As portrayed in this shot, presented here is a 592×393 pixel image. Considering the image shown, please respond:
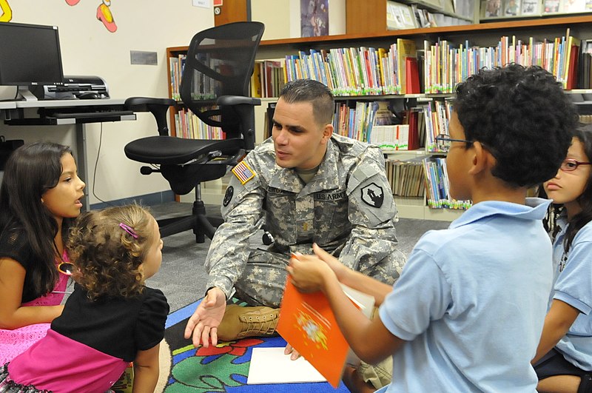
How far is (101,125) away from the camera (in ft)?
13.7

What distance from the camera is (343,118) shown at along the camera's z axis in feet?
13.2

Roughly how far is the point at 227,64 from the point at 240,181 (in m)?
1.54

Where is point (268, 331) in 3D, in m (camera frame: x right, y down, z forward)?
(-0.09, 0.44, 1.96)

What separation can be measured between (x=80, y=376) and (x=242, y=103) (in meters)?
2.03

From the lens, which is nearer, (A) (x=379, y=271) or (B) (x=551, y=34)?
(A) (x=379, y=271)

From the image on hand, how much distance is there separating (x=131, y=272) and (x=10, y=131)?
279 cm

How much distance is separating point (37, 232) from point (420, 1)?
598 cm

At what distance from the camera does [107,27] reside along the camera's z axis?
13.6 ft

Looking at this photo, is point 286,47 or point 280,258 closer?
point 280,258

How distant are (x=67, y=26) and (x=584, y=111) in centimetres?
309

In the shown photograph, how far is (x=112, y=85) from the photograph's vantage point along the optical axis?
4227 mm

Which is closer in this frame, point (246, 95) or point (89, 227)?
point (89, 227)

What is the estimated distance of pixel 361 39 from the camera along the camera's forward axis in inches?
154

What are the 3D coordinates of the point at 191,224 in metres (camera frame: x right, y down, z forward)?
(-0.57, 0.15, 3.30)

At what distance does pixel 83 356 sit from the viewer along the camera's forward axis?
4.12 ft

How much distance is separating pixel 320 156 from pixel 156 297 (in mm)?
829

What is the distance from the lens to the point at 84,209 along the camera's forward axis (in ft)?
11.6

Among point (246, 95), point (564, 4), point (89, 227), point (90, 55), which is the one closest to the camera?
point (89, 227)

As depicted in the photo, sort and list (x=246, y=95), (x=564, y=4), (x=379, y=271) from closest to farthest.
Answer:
(x=379, y=271) < (x=246, y=95) < (x=564, y=4)

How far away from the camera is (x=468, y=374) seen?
2.80ft

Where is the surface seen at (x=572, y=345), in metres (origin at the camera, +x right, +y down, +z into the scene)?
(0.61, 0.33, 1.34)

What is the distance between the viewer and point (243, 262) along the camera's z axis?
1.87m
